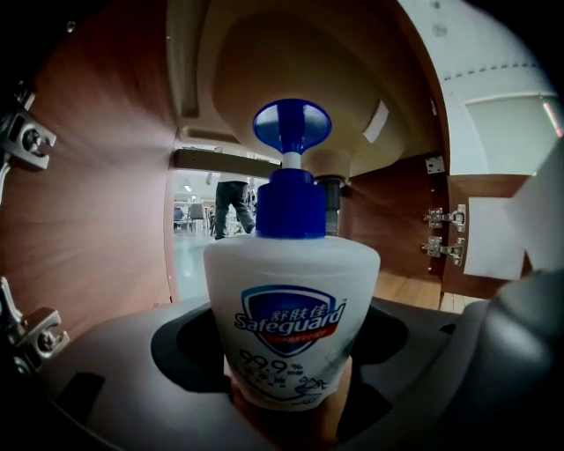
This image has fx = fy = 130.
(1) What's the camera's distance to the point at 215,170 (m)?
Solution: 0.278m.
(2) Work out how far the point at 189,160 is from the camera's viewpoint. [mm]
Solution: 247mm.
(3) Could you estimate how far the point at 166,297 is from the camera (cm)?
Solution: 18.8cm.
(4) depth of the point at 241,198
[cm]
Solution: 149.8cm.
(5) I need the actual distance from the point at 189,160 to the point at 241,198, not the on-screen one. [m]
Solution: 1.298m.
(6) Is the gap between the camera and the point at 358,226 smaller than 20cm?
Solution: No.
